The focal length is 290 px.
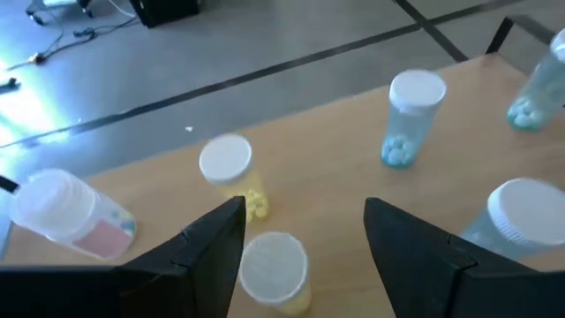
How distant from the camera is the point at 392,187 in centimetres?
18.7

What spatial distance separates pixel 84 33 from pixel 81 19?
0.24 metres

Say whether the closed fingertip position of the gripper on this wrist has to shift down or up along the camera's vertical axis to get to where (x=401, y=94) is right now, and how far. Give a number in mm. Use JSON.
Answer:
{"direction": "up", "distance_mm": 53}

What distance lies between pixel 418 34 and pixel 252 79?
3.570ft

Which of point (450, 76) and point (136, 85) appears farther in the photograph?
point (136, 85)

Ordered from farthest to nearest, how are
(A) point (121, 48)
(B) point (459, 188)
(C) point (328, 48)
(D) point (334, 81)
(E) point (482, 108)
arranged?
(A) point (121, 48), (C) point (328, 48), (D) point (334, 81), (E) point (482, 108), (B) point (459, 188)

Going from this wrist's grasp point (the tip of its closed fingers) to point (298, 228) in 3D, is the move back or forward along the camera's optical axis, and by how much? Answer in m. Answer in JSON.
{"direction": "forward", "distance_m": 0.070}

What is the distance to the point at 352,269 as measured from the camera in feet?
0.54

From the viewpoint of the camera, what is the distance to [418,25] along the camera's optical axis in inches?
73.05

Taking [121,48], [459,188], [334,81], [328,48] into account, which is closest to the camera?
[459,188]

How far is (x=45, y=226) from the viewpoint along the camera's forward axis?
141 millimetres

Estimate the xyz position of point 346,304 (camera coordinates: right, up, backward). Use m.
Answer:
(0.034, -0.078, -0.156)

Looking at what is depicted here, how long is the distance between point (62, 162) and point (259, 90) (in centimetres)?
122.9

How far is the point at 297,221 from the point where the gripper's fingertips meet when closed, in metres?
0.07

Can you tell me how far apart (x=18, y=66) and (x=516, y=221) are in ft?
10.58

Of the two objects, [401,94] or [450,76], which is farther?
[450,76]

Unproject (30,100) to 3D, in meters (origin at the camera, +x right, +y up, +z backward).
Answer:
(-1.821, 0.438, -2.029)

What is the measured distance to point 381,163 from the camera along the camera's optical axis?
197mm

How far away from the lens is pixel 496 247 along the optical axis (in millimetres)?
123

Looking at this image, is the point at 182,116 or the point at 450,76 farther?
the point at 182,116

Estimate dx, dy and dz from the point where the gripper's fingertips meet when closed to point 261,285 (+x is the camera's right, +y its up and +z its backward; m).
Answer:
(-0.019, -0.028, 0.002)

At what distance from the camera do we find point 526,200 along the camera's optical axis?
10.8 cm

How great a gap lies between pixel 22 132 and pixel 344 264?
7.984 ft

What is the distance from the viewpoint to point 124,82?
6.472 ft

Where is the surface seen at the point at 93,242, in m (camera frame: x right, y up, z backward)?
(-0.109, -0.046, -0.161)

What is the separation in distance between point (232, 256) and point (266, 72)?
1.82 m

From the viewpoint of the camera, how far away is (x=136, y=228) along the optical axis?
194mm
